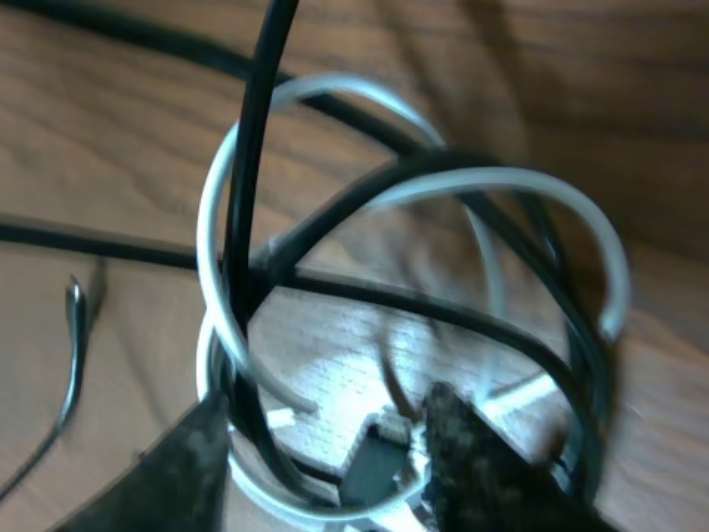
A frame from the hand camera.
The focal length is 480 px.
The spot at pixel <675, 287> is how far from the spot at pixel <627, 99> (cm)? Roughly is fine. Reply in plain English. A string stretched from the spot at pixel <627, 99> to the spot at pixel <675, 287> would measure 4 cm.
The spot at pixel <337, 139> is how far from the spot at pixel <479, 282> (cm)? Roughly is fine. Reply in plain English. A string stretched from the spot at pixel <479, 282> to the spot at pixel <337, 139> would measure 6 cm.
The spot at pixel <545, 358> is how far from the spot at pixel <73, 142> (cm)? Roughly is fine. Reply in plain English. A string stretched from the spot at pixel <73, 142> to the spot at pixel <545, 358> would measure 19 cm.
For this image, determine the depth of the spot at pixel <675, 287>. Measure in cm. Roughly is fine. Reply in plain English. From the viewpoint of this photo, the spot at pixel <675, 287> is 12 cm away.
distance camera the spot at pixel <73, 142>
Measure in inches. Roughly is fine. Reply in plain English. In camera coordinates, the spot at pixel <73, 142> has a depth of 8 in.
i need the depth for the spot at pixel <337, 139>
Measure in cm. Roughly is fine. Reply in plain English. From the lens, the spot at pixel <337, 139> is about 14 cm away.
